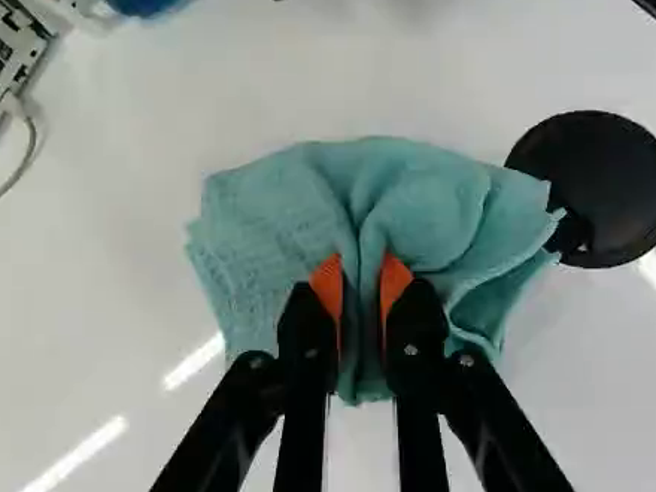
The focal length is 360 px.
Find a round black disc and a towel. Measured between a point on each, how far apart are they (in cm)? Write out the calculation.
Round black disc: pixel (598, 190), depth: about 19.5 cm
Towel: pixel (442, 202), depth: about 15.8 cm
Offset in the image plane: about 9.6 cm
Depth offset = 19.5 - 15.8 = 3.7 cm
Total distance = sqrt(offset in the image plane^2 + depth offset^2) = sqrt(9.6^2 + 3.7^2) = 10.3 cm
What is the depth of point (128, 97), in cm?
27.7
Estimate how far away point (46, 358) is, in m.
0.261
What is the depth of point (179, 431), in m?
0.230
